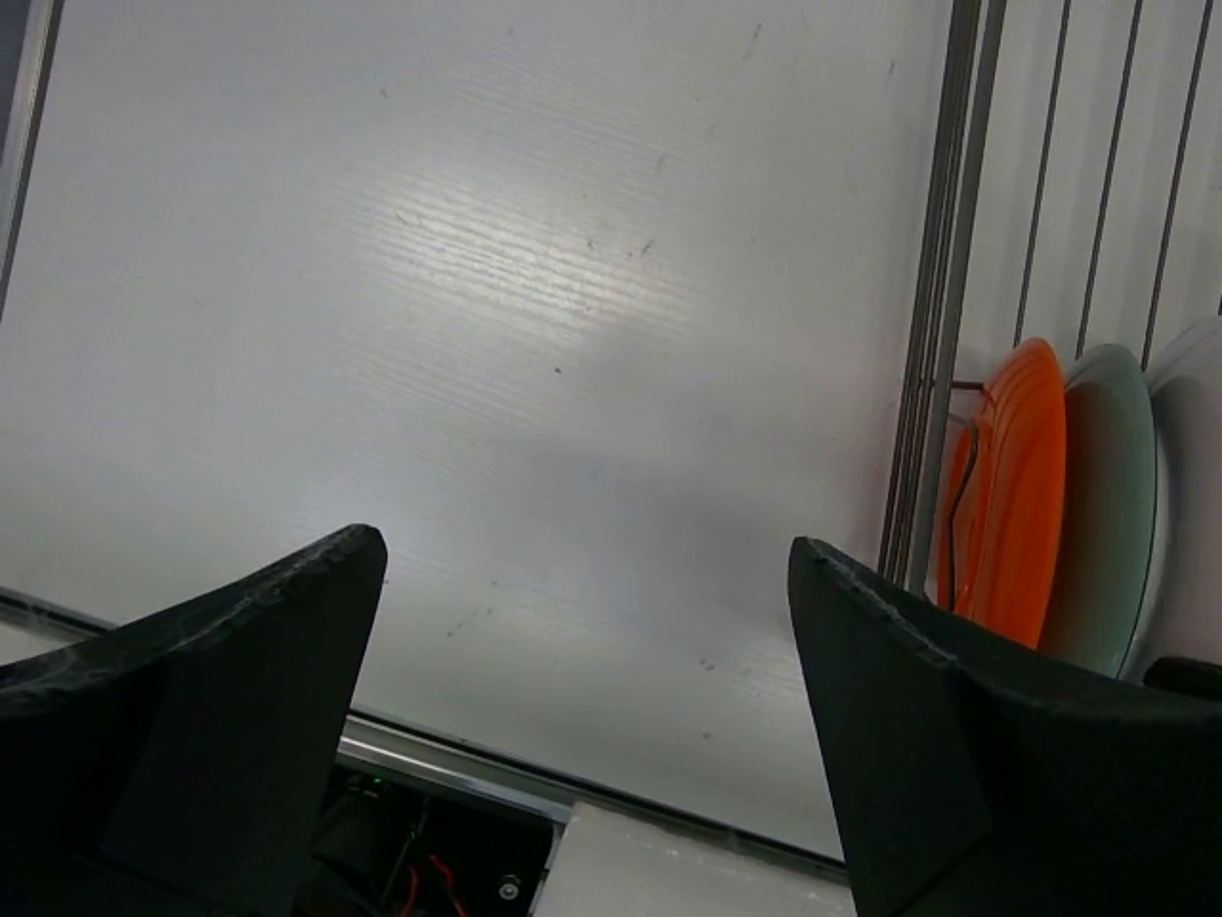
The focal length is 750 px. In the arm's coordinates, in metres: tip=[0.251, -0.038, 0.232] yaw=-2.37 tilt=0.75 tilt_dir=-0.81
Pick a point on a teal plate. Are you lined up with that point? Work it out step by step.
Teal plate: pixel (1110, 415)
Spot straight below the gripper: (593, 438)
Offset right in the image ≈ 0.173 m
Offset up in the image ≈ 0.021 m
Image right, in the arm's axes = (cos(yaw), sin(yaw)) = (cos(-2.37), sin(-2.37)) = (-0.717, -0.697)
Image up, in the arm's axes = (-sin(yaw), cos(yaw)) = (0.697, -0.717)
Move = offset right × image right + offset up × image up = 0.173 × (-0.717, -0.697) + 0.021 × (0.697, -0.717) = (-0.109, -0.136) m
New position = tip + move = (0.251, -0.038) + (-0.109, -0.136) = (0.142, -0.174) m
Distance to move = √((-0.109)² + (-0.136)²) = 0.174 m
Lined up (within 0.02 m)? 0.174 ≥ 0.02, so no
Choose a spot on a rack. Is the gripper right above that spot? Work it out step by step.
Rack: pixel (1152, 144)
Spot straight below the gripper: (593, 438)
Offset right in the image ≈ 0.253 m
Offset up in the image ≈ 0.139 m
Image right, in the arm's axes = (cos(yaw), sin(yaw)) = (cos(-2.37), sin(-2.37)) = (-0.717, -0.697)
Image up, in the arm's axes = (-sin(yaw), cos(yaw)) = (0.697, -0.717)
Move = offset right × image right + offset up × image up = 0.253 × (-0.717, -0.697) + 0.139 × (0.697, -0.717) = (-0.085, -0.276) m
New position = tip + move = (0.251, -0.038) + (-0.085, -0.276) = (0.166, -0.314) m
Distance to move = √((-0.085)² + (-0.276)²) = 0.289 m
Lined up (within 0.02 m)? 0.289 ≥ 0.02, so no
